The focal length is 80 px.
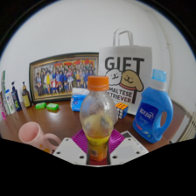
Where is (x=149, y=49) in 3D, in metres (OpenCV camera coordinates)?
(0.216, -0.205, 0.217)

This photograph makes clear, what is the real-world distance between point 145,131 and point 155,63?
3.129 feet

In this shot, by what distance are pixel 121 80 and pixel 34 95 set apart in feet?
2.140

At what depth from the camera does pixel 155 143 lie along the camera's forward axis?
0.183 m

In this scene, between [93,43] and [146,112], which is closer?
[146,112]

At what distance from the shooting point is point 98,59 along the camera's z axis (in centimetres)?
53.9

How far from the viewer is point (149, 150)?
0.165 m

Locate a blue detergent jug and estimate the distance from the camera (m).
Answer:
(154, 109), 0.186 m

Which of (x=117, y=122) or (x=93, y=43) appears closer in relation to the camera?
(x=117, y=122)

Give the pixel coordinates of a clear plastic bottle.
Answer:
(97, 118)

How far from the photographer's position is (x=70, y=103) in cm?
49.9

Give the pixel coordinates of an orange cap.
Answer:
(98, 83)

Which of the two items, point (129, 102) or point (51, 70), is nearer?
point (129, 102)

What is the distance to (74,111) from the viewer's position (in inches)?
16.04

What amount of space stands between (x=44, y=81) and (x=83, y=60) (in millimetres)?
349

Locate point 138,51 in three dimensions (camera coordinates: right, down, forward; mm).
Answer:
(178, -201, 257)

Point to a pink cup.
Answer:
(35, 135)

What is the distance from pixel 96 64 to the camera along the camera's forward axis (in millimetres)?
551

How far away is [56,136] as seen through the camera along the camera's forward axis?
0.155 metres

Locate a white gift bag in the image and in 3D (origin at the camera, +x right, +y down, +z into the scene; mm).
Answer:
(124, 70), at (126, -130, 336)

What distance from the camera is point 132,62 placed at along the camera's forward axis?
296mm

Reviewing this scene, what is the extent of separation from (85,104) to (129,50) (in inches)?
13.35
